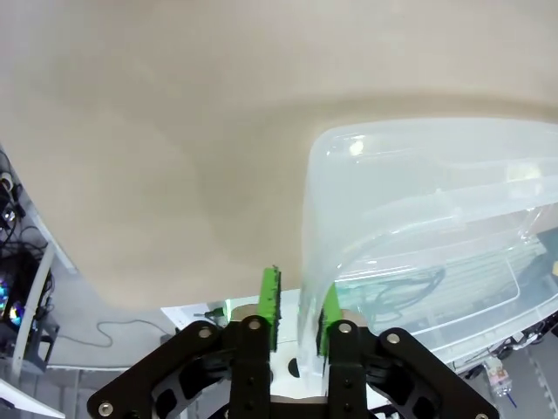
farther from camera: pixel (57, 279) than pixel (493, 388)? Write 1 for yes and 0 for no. 1
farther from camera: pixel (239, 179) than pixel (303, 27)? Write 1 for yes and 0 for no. 1
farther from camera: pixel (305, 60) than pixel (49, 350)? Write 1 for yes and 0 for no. 0
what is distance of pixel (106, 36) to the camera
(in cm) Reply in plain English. Roughly 12.5 cm from the viewpoint.
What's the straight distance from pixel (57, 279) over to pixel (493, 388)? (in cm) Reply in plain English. About 229.2 cm, straight-line.
